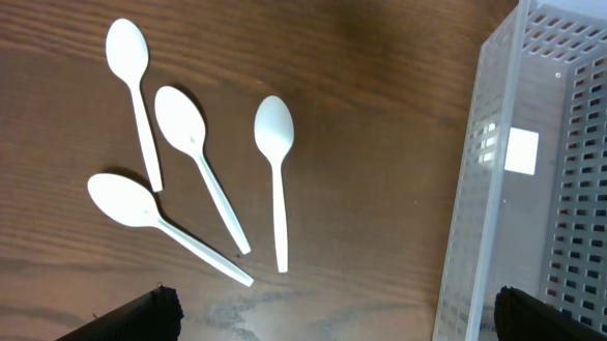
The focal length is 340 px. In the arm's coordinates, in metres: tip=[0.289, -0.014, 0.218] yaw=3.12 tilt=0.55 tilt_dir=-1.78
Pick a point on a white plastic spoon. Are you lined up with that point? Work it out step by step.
White plastic spoon: at (275, 129)
Spot straight below the gripper: (305, 241)
Offset right in the image ≈ -0.031 m
Offset up in the image ≈ 0.107 m
Image right, in the arm's axes = (cos(yaw), sin(yaw)) = (cos(3.12), sin(3.12)) = (-1.000, 0.022)
Image up, in the arm's axes = (-sin(yaw), cos(yaw)) = (-0.022, -1.000)
Move = offset right × image right + offset up × image up = -0.031 × (-1.000, 0.022) + 0.107 × (-0.022, -1.000) = (0.029, -0.108) m
Target = tip + move = (0.289, -0.014) + (0.029, -0.108) = (0.318, -0.122) m
Distance to move = √(0.029² + (-0.108)²) = 0.112 m
Lined up (within 0.02 m)? 0.112 ≥ 0.02, so no
